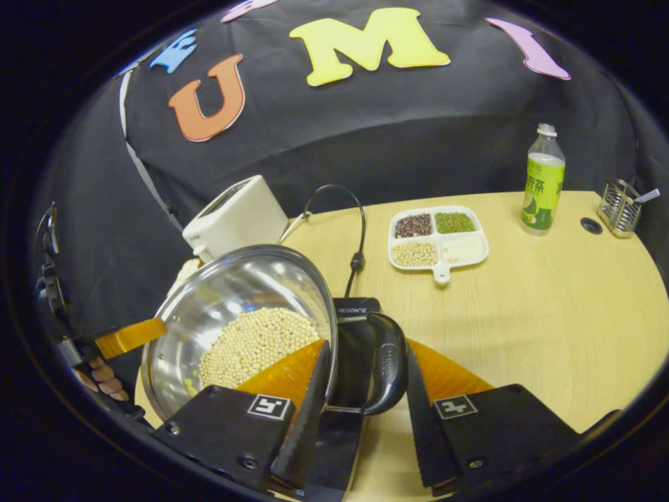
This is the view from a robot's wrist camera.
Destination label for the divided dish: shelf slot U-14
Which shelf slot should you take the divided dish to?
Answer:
Shelf slot U-14
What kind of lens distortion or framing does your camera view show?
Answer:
Fisheye, with dark rounded edges
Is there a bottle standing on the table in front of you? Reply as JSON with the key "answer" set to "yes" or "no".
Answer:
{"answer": "yes"}
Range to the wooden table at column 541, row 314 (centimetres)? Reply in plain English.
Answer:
Relative to the camera, the wooden table at column 541, row 314 sits at a depth of 17.5 centimeters.
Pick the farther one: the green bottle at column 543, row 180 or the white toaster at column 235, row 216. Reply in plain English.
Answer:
Of the green bottle at column 543, row 180 and the white toaster at column 235, row 216, the more distant from the viewpoint is the white toaster.
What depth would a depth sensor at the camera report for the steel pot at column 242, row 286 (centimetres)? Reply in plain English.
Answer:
The scene depth at the steel pot at column 242, row 286 is 25.0 centimeters.
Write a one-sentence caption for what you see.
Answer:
A gripper holds a black handle beside a metal pan of pale beans on a light wooden table.
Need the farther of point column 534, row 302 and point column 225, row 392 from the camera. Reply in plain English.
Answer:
Comparing point column 225, row 392 and point column 534, row 302, the more distant object is point column 534, row 302.
